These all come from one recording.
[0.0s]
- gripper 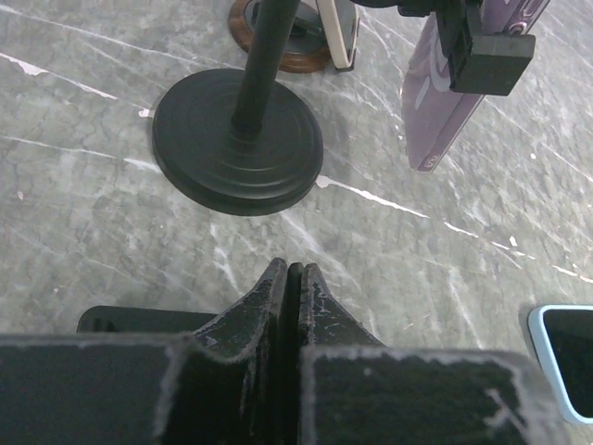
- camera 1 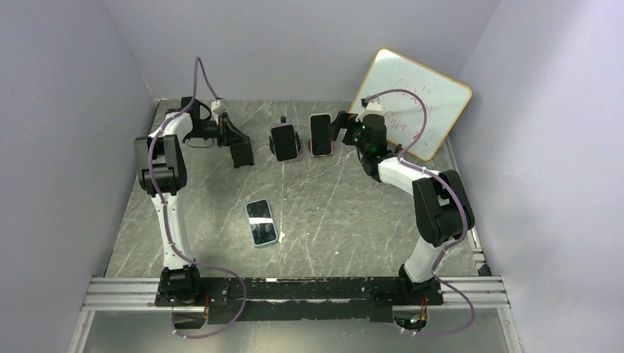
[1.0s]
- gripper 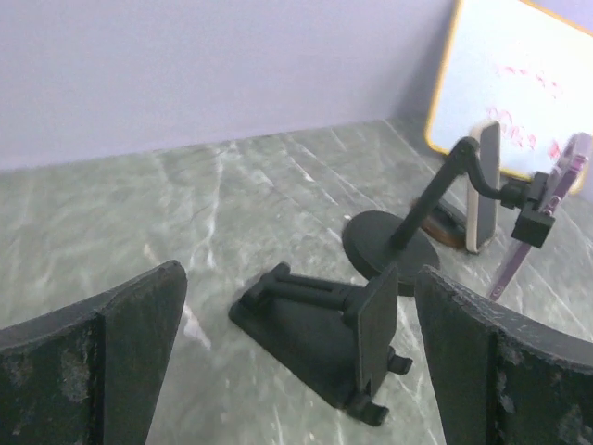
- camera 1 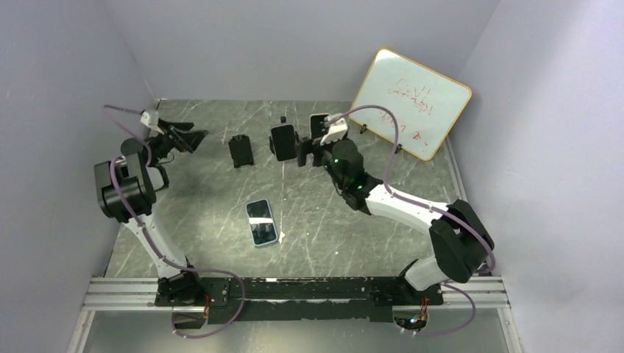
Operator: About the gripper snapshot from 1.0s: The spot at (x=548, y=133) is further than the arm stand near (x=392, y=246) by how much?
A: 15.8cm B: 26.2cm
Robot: B
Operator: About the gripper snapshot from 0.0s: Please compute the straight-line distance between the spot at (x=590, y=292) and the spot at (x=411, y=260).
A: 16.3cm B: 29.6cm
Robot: A
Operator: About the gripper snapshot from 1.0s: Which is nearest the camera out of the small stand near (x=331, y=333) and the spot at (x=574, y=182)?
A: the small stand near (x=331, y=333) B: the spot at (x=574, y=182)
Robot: B
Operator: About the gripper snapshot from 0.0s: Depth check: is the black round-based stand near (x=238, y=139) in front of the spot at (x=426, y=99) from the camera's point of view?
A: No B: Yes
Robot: A
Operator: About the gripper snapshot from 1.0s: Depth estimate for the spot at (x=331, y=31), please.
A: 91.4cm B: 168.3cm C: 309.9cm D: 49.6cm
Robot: D
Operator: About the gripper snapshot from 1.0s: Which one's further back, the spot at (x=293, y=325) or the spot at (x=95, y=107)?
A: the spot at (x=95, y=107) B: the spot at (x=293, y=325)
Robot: A
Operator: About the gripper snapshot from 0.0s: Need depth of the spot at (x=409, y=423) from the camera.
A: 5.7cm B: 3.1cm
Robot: B
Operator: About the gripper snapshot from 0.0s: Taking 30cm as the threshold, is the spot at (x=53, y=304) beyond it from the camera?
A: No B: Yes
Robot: A
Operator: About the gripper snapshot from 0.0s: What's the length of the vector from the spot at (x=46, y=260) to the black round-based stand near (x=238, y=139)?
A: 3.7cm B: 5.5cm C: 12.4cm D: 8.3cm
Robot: C
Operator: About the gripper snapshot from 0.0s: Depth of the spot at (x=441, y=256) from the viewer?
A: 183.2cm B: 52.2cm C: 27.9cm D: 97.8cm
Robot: C
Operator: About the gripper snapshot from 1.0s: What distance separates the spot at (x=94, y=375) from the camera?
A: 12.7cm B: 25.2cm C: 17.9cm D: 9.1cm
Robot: D
